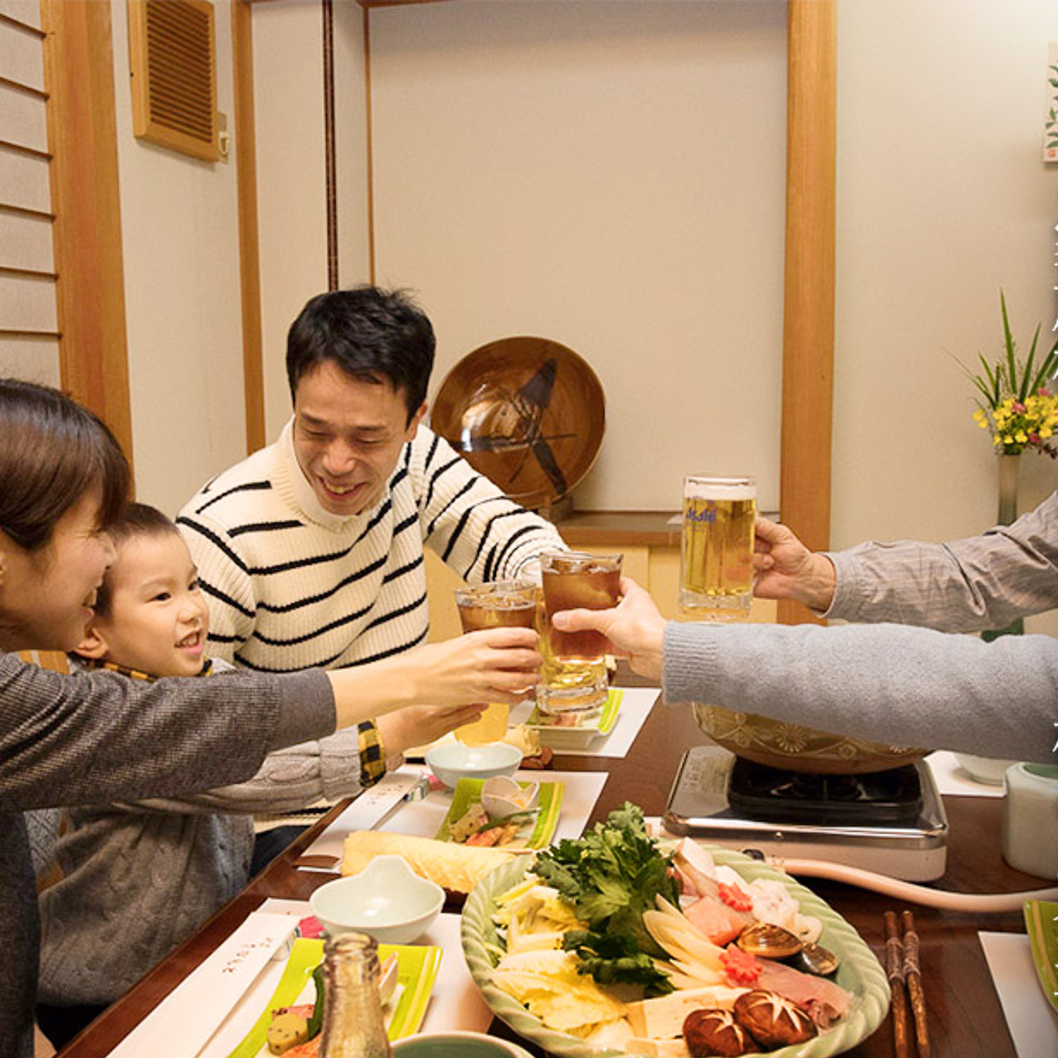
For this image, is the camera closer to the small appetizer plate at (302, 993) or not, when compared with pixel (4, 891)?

yep

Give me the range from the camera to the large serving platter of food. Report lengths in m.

~1.24 m

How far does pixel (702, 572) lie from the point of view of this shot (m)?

~1.82 m

